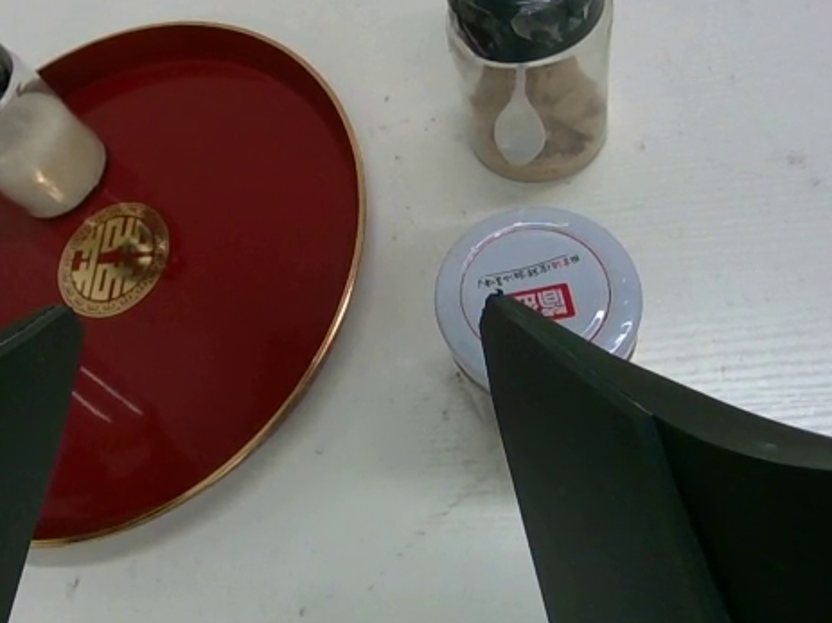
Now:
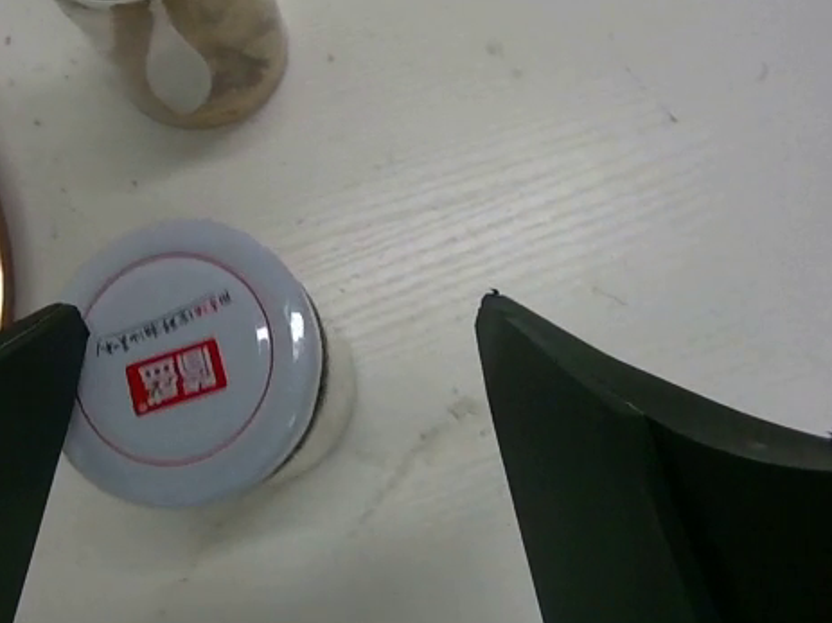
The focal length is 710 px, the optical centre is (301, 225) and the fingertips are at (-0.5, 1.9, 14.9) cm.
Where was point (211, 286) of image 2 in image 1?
[565, 250]
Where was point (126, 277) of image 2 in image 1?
[500, 239]
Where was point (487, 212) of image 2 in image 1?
[767, 288]
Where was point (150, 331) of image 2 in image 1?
[517, 275]
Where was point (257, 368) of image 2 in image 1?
[598, 306]
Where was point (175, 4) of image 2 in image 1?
[530, 82]
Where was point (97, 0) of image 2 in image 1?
[492, 63]
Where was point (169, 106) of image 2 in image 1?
[506, 158]
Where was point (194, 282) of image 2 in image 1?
[553, 246]
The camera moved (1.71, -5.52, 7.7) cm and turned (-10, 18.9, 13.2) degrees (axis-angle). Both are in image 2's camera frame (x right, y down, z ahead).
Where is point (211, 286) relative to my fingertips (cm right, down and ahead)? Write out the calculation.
Match in image 1: (565, 250)
Lens distortion: small
With the camera's turn undone = (565, 250) rotated by (10, -18.9, -13.2) degrees = (308, 96)
Disparity in y = 96 − 286 = -190 px
Pixels from centre = 96 − 225 = -129 px
Depth = (focal length × move down − pixels from centre × move ahead) ÷ disparity = (710 × (-5.52) − (-129) × 7.7) ÷ (-190) = (-3919.2 − (-993.3)) ÷ (-190) = -2925.9 ÷ (-190) = 15.4 cm
Right of the camera = (x − centre x) × depth ÷ focal length = (211 − 301) × 15.4 ÷ 710 = -2.0 cm
Down from the camera = (y − centre y) × depth ÷ focal length = (286 − 225) × 15.4 ÷ 710 = 1.3 cm
Offset = (right, down, depth) − fingertips = (-2.0, 1.3, 15.4) − (-0.5, 1.9, 14.9) = (-1.5, -0.6, 0.5) cm
Between the fingers? maybe
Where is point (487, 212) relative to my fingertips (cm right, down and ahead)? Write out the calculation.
Match in image 1: (767, 288)
Lens distortion: small
With the camera's turn undone = (767, 288) rotated by (10, -18.9, -13.2) degrees = (476, 94)
Disparity in y = 94 − 212 = -118 px
Pixels from centre = 94 − 225 = -131 px
Depth = (focal length × move down − pixels from centre × move ahead) ÷ disparity = (710 × (-5.52) − (-131) × 7.7) ÷ (-118) = (-3919.2 − (-1008.7)) ÷ (-118) = -2910.5 ÷ (-118) = 24.7 cm
Right of the camera = (x − centre x) × depth ÷ focal length = (487 − 301) × 24.7 ÷ 710 = 6.5 cm
Down from the camera = (y − centre y) × depth ÷ focal length = (212 − 225) × 24.7 ÷ 710 = -0.5 cm
Offset = (right, down, depth) − fingertips = (6.5, -0.5, 24.7) − (-0.5, 1.9, 14.9) = (7.0, -2.4, 9.8) cm
Between the fingers? no
